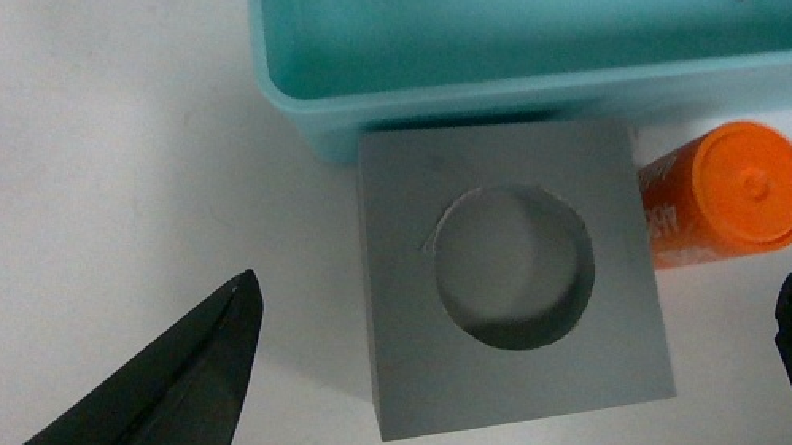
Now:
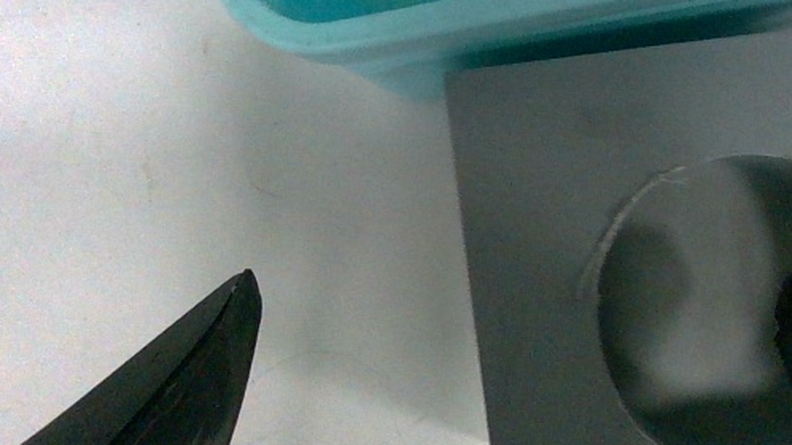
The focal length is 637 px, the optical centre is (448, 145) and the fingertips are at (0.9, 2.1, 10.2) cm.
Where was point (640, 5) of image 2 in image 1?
[468, 103]
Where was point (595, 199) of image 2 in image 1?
[435, 203]
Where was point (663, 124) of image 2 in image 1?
[472, 165]
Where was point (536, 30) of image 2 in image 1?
[408, 113]
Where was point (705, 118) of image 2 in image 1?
[493, 163]
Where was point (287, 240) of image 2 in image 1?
[236, 256]
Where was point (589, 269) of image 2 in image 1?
[430, 238]
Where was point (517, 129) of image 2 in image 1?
[396, 165]
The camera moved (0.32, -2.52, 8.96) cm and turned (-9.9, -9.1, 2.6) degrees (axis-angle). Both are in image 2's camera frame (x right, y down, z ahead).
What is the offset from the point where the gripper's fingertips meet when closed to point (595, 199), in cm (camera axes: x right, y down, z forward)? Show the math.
In image 1: (435, 203)
Lens distortion: small
With the camera's turn undone = (435, 203) rotated by (9.9, 9.1, -2.6) degrees = (537, 91)
Shift in y = 91 - 199 = -108 px
Pixels from centre = 91 - 145 = -54 px
Depth = (focal length * move down - pixels from centre * move ahead) / shift = (637 * (-2.52) - (-54) * 8.96) / (-108) = (-1605.24 - (-483.84)) / (-108) = -1121.4 / (-108) = 10.4 cm
Right of the camera = (x - centre x) * depth / focal length = (595 - 448) * 10.4 / 637 = 2.4 cm
Down from the camera = (y - centre y) * depth / focal length = (199 - 145) * 10.4 / 637 = 0.9 cm
From the fingertips = (right, down, depth) - fingertips = (2.4, 0.9, 10.4) - (0.9, 2.1, 10.2) = (1.5, -1.2, 0.2) cm
Between the fingers? maybe
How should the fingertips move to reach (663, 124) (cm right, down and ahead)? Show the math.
In image 1: (472, 165)
Lens distortion: small
With the camera's turn undone = (472, 165) rotated by (9.9, 9.1, -2.6) degrees = (574, 50)
Shift in x = 574 - 663 = -89 px
Pixels from centre = 574 - 448 = 126 px
Depth = (focal length * move right - pixels from centre * move ahead) / shift = (637 * 0.32 - 126 * 8.96) / (-89) = (203.84 - 1128.96) / (-89) = -925.12 / (-89) = 10.4 cm
Right of the camera = (x - centre x) * depth / focal length = (663 - 448) * 10.4 / 637 = 3.5 cm
Down from the camera = (y - centre y) * depth / focal length = (124 - 145) * 10.4 / 637 = -0.3 cm
From the fingertips = (right, down, depth) - fingertips = (3.5, -0.3, 10.4) - (0.9, 2.1, 10.2) = (2.6, -2.4, 0.2) cm
Between the fingers? no
